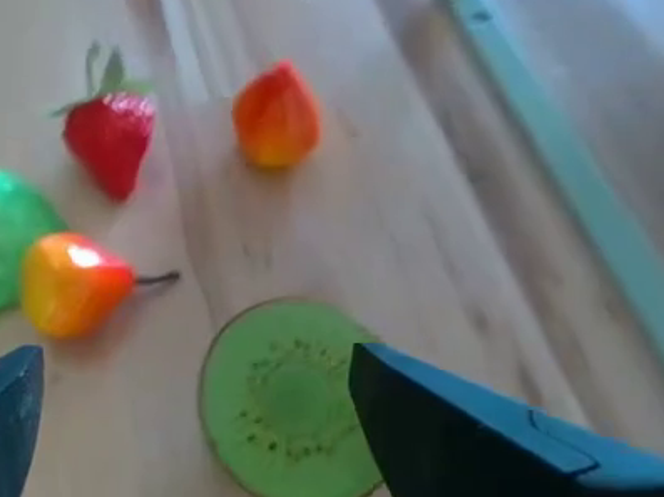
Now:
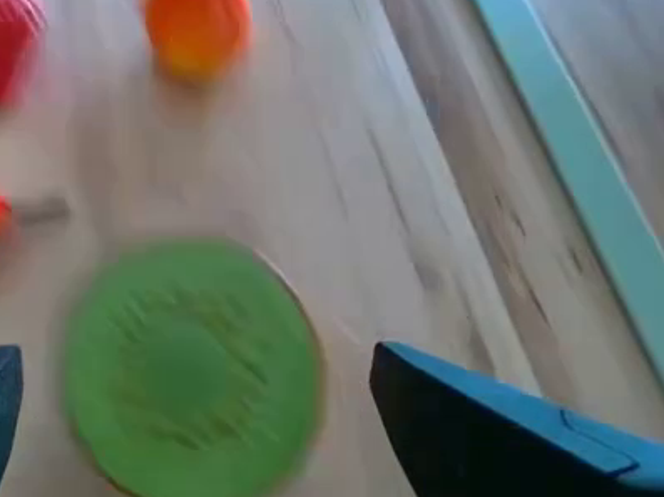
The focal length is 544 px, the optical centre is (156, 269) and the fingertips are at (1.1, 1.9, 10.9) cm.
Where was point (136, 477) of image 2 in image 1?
[260, 480]
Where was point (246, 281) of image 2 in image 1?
[341, 331]
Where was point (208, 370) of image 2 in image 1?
[312, 399]
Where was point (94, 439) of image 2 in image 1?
[228, 452]
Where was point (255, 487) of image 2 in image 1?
[351, 487]
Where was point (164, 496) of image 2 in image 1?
[278, 496]
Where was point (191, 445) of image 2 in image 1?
[299, 456]
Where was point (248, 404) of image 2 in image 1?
[342, 424]
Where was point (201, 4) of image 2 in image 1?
[283, 115]
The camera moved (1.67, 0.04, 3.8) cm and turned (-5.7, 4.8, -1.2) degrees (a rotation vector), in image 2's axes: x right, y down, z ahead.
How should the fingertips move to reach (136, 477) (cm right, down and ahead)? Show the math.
In image 1: (260, 480)
Lens distortion: small
Without the rotation = (260, 480) rotated by (5.7, -4.8, 1.2) degrees = (207, 419)
Parallax in x = 207 − 136 = 71 px
Pixels from centre = 207 − 156 = 51 px
Depth = (focal length × move right − pixels from centre × move ahead) ÷ parallax = (544 × 1.67 − 51 × 3.8) ÷ 71 = (908.48 − 193.8) ÷ 71 = 714.68 ÷ 71 = 10.1 cm
Right of the camera = (x − centre x) × depth ÷ focal length = (136 − 156) × 10.1 ÷ 544 = -0.4 cm
Down from the camera = (y − centre y) × depth ÷ focal length = (477 − 269) × 10.1 ÷ 544 = 3.9 cm
From the fingertips = (right, down, depth) − fingertips = (-0.4, 3.9, 10.1) − (1.1, 1.9, 10.9) = (-1.5, 2.0, -0.8) cm
If I closed now, would that point be between the fingertips? maybe
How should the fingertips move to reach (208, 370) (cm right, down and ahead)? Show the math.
In image 1: (312, 399)
Lens distortion: small
Without the rotation = (312, 399) rotated by (5.7, -4.8, 1.2) degrees = (259, 344)
Parallax in x = 259 − 208 = 51 px
Pixels from centre = 259 − 156 = 103 px
Depth = (focal length × move right − pixels from centre × move ahead) ÷ parallax = (544 × 1.67 − 103 × 3.8) ÷ 51 = (908.48 − 391.4) ÷ 51 = 517.08 ÷ 51 = 10.1 cm
Right of the camera = (x − centre x) × depth ÷ focal length = (208 − 156) × 10.1 ÷ 544 = 1.0 cm
Down from the camera = (y − centre y) × depth ÷ focal length = (370 − 269) × 10.1 ÷ 544 = 1.9 cm
From the fingertips = (right, down, depth) − fingertips = (1.0, 1.9, 10.1) − (1.1, 1.9, 10.9) = (-0.1, 0.0, -0.8) cm
If I closed now, would that point be between the fingertips? yes
